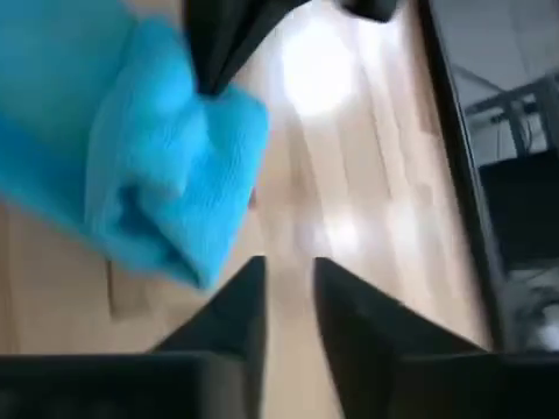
What's the z-distance of the surface at <502, 57> from the camera? Tell me briefly.
Approximately 357.2 cm.

Tell me the distance from the viewpoint to the surface at <356, 113>. Answer in a sentence.
It's 30.9 cm away.

Which sits further from the lens, the surface at <396, 232> or the surface at <147, 220>? Answer in a sentence.
It would be the surface at <396, 232>.

